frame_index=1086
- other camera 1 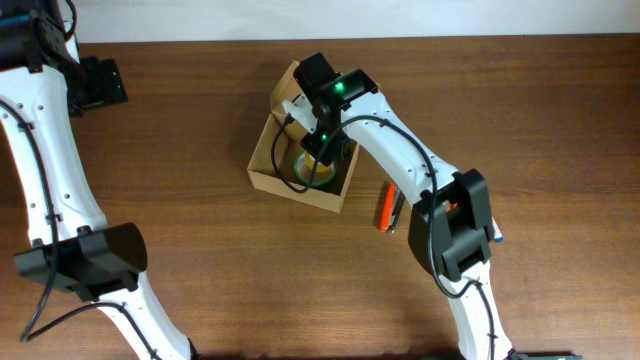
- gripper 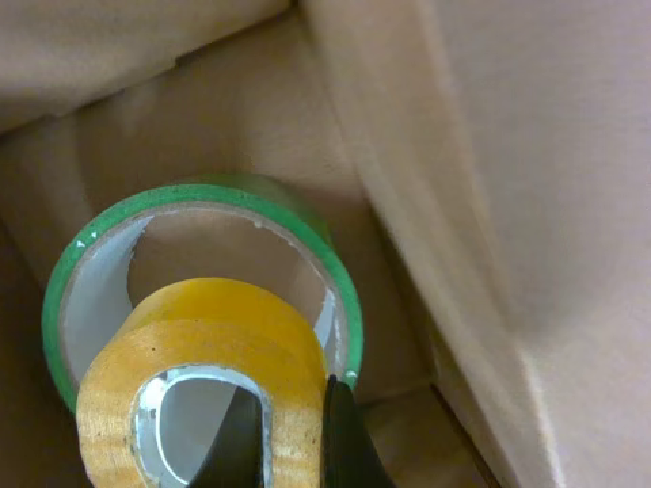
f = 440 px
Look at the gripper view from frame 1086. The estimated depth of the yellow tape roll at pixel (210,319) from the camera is 82 mm.
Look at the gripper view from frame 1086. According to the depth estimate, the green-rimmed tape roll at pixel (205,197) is 110 mm from the camera.
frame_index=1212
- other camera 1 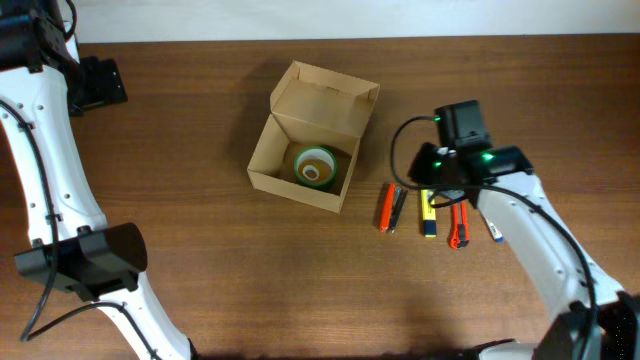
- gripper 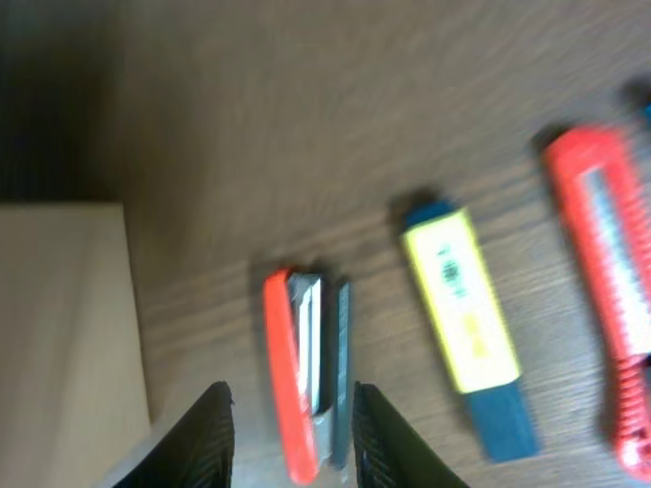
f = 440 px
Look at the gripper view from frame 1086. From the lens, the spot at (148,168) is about 157 mm away.
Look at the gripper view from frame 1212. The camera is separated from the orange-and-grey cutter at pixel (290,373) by 207 mm.
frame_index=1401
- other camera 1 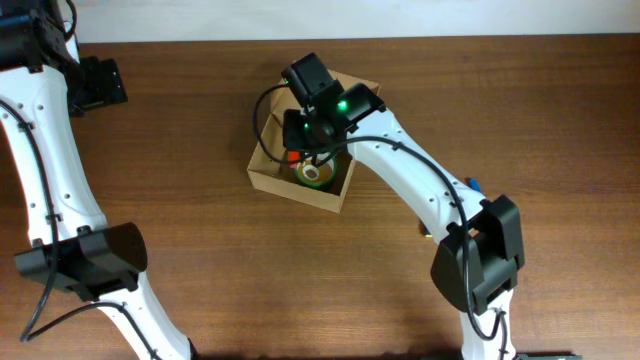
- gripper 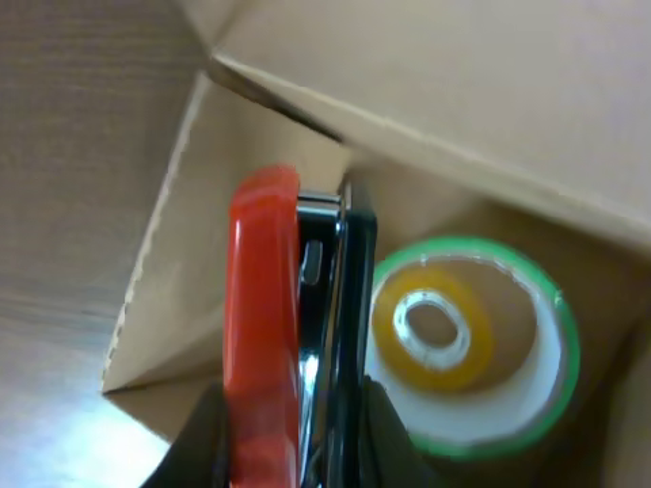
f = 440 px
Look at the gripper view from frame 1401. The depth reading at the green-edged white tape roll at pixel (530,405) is 182 mm.
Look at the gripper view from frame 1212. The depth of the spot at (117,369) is 224 mm.
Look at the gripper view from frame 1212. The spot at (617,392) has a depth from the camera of 194 mm.
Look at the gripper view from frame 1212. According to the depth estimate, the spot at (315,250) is 216 mm from the camera.
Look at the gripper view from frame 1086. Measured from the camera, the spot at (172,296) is 91 mm away.
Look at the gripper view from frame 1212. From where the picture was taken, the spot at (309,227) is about 215 mm away.
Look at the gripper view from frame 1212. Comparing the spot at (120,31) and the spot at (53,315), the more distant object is the spot at (120,31).
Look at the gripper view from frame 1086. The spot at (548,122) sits 70 mm from the camera.
